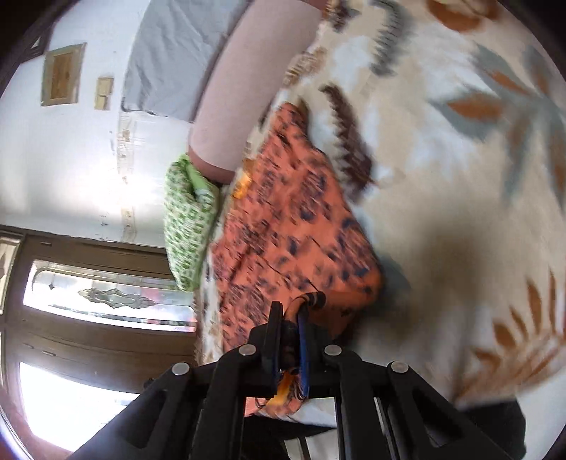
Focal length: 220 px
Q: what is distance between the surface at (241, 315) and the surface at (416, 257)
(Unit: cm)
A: around 36 centimeters
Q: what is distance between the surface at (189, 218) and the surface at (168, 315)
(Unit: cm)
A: around 84 centimeters
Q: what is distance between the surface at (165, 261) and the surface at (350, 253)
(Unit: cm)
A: around 152 centimeters
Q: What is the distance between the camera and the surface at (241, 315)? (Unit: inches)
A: around 17 inches
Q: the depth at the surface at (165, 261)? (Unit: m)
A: around 1.40 meters
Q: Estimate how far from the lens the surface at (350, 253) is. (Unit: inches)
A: around 8 inches
